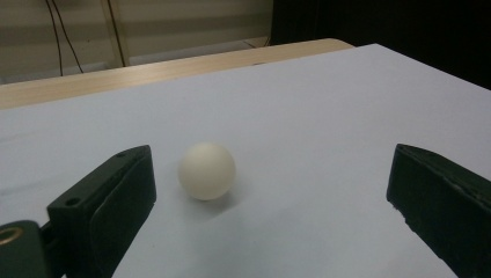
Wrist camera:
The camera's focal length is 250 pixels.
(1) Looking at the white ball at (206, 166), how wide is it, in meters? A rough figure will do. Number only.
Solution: 0.04
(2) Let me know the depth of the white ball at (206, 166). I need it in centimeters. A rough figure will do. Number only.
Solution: 16
